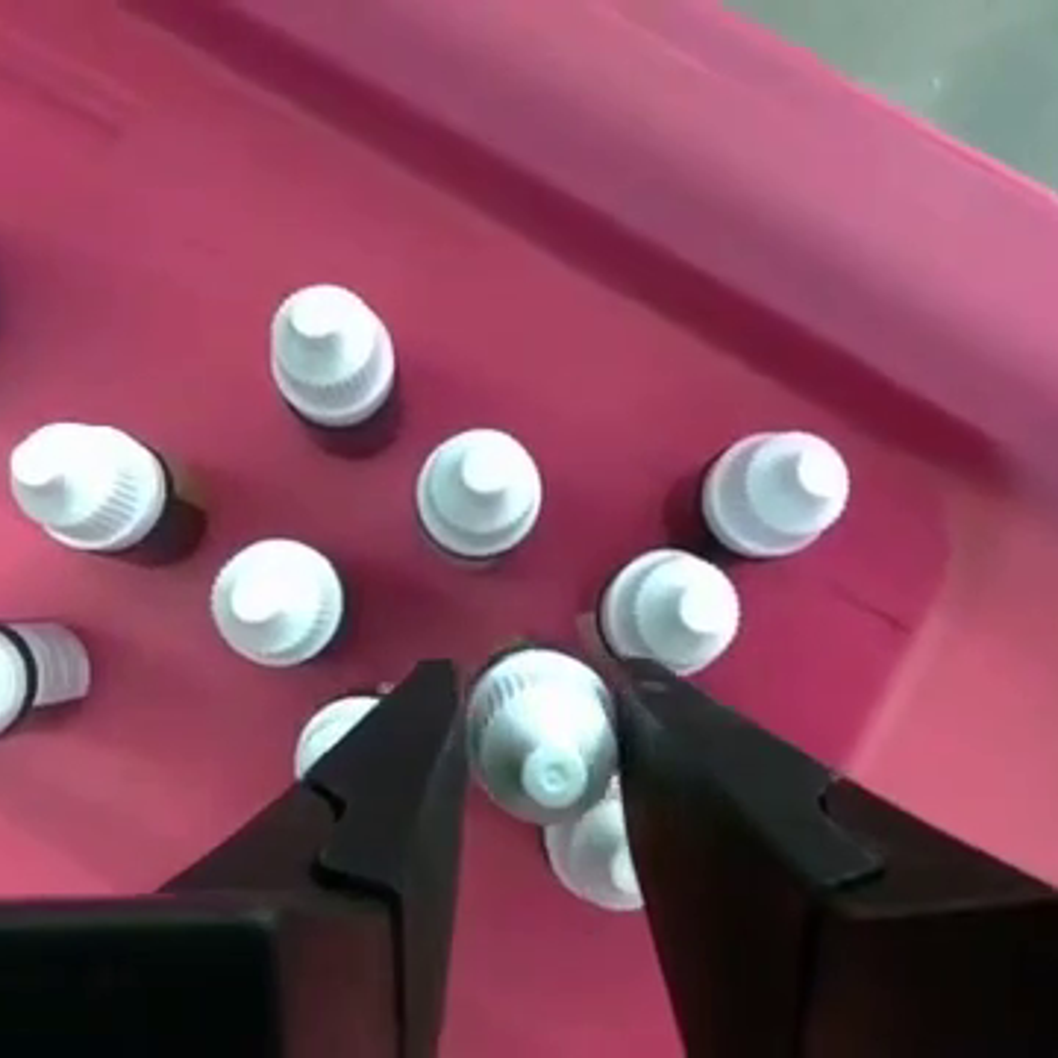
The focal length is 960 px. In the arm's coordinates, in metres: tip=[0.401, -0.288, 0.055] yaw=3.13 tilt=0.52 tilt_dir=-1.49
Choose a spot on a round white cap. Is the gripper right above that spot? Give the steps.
Round white cap: at (280, 586)
Spot straight below the gripper: (550, 694)
Error right in the image ~ -0.034 m
Error up in the image ~ 0.014 m
Image right, in the arm's axes = (cos(yaw), sin(yaw)) = (cos(3.13), sin(3.13)) = (-1.000, 0.012)
Image up, in the arm's axes = (-sin(yaw), cos(yaw)) = (-0.012, -1.000)
Move = error right * image right + error up * image up = -0.034 * (-1.000, 0.012) + 0.014 * (-0.012, -1.000) = (0.034, -0.014) m
Goal = tip + move = (0.401, -0.288) + (0.034, -0.014) = (0.435, -0.302) m
Length of the move = sqrt(0.034**2 + (-0.014)**2) = 0.037 m
Lined up (within 0.02 m)? 0.037 >= 0.02, so no
